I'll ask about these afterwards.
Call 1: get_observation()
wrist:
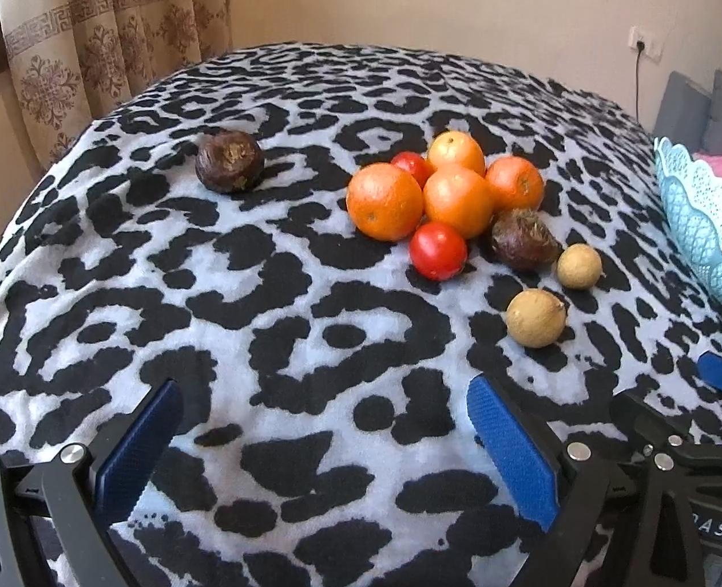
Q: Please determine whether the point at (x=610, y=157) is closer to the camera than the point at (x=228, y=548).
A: no
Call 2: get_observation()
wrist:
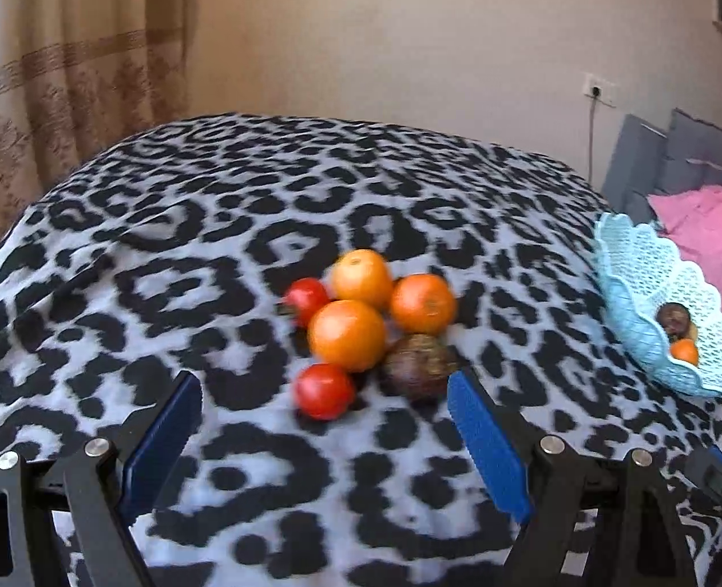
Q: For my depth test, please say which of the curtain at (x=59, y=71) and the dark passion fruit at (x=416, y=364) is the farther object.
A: I think the curtain.
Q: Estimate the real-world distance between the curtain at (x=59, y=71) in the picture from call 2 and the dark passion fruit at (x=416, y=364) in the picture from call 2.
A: About 688 mm apart.
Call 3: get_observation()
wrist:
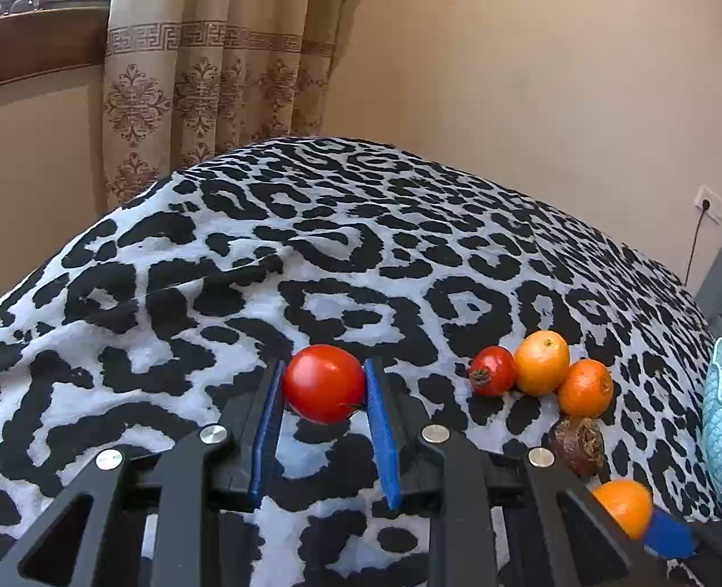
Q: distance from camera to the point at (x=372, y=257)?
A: About 262 mm.
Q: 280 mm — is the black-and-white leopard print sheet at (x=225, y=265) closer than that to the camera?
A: yes
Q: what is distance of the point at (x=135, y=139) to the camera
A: 466 mm, roughly.
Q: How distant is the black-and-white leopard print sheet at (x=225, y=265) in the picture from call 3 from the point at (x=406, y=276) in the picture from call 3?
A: The distance is about 127 mm.
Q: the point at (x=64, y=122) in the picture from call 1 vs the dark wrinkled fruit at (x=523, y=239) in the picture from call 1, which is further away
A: I think the point at (x=64, y=122) in the picture from call 1.
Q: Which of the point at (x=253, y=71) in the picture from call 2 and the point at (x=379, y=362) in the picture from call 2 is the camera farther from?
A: The point at (x=253, y=71) in the picture from call 2 is farther.
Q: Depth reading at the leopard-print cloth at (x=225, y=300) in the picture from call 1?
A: About 150 mm from the camera.
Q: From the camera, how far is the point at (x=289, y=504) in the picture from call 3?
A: Roughly 122 mm.
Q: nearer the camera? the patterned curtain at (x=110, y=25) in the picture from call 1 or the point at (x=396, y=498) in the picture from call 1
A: The point at (x=396, y=498) in the picture from call 1, by the look of it.
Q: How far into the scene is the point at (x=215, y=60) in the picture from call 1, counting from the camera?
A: 365 mm from the camera.
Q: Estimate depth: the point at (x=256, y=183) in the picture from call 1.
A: That's 207 mm.
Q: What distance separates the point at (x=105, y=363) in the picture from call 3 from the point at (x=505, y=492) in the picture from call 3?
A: About 173 mm, straight-line.
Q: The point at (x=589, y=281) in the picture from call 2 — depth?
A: 289 mm.
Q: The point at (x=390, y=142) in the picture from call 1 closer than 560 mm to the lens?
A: yes
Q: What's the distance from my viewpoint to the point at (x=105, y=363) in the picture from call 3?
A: That's 137 mm.
